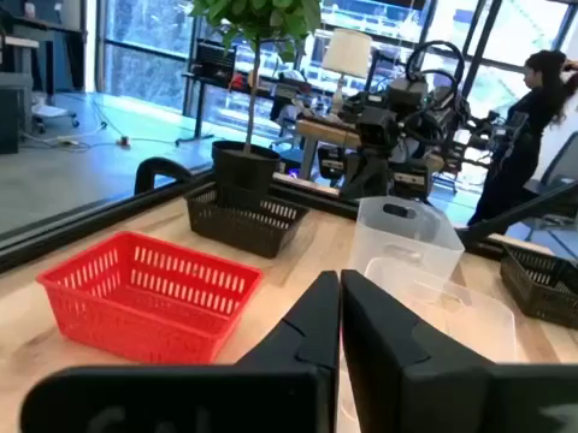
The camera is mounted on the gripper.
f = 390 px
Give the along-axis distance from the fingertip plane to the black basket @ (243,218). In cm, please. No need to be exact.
39 cm more.
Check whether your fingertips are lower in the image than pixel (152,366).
No.
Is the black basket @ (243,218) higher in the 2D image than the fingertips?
Yes.
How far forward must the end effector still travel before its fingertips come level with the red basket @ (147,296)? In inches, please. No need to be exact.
About 9 in along the axis.
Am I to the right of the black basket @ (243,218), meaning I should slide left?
yes
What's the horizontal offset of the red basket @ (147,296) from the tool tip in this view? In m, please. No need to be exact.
0.16 m left to line up with the red basket @ (147,296).
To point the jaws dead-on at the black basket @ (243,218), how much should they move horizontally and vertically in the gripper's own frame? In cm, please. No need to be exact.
To line the gripper up with the black basket @ (243,218) in its own frame, it should move 9 cm left and 12 cm down.
